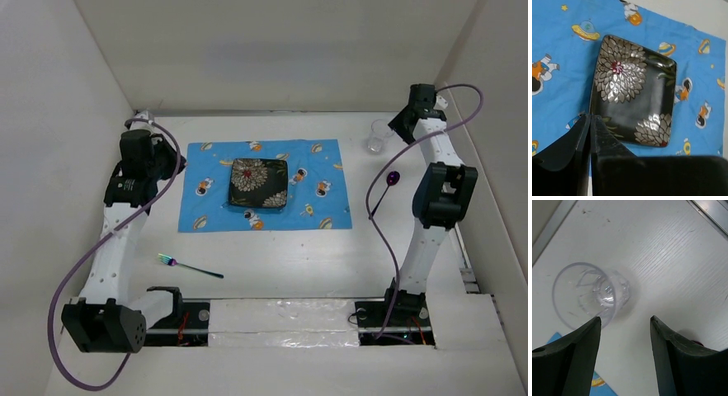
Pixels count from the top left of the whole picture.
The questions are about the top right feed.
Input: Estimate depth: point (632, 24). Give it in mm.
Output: 479 mm
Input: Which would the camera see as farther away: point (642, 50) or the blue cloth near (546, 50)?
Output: point (642, 50)
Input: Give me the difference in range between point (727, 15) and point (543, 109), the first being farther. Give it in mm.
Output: 305 mm
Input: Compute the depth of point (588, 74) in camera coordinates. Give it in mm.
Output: 412 mm
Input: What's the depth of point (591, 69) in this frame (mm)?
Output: 416 mm
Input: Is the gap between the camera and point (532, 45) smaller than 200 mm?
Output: no
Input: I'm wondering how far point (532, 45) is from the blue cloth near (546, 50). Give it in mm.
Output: 23 mm
